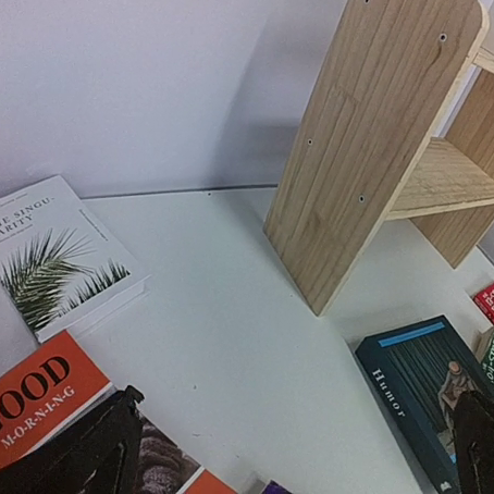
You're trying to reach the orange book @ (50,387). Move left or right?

left

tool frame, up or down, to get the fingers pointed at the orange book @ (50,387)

down

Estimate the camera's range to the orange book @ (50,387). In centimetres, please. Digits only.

30.4

